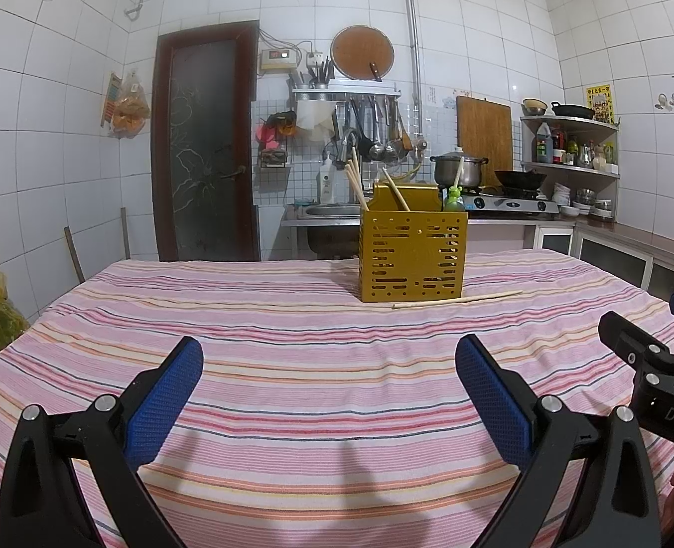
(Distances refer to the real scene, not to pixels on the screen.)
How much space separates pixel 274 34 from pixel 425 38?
3.025 ft

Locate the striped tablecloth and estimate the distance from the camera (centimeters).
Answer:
(277, 359), 29.7 centimeters

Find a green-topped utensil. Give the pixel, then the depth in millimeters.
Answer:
(452,197), 448 millimeters

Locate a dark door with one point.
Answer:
(205, 145)

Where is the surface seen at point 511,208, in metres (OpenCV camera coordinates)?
(0.849, -0.301, 1.295)

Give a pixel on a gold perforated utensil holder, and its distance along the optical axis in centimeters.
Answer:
(413, 257), 42.0 centimeters

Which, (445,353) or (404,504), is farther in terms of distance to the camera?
(445,353)

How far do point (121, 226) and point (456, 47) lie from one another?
2403 mm

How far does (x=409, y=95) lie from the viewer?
5.060 feet

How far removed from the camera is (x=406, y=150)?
5.219 feet

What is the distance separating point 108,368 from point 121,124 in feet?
5.69

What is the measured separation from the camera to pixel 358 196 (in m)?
0.39

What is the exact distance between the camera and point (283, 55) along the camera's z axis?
4.484 feet

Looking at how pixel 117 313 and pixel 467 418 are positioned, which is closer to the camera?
pixel 467 418

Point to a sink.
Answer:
(322, 212)

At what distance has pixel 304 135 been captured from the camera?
1.45 m

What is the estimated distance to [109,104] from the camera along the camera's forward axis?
119.9cm

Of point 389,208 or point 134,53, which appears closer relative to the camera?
point 389,208

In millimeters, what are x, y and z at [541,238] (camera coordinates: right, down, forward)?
(1036, -162, 1300)

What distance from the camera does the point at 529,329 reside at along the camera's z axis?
0.33 metres

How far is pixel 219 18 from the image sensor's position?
1.26 meters

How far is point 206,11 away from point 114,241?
1.51m
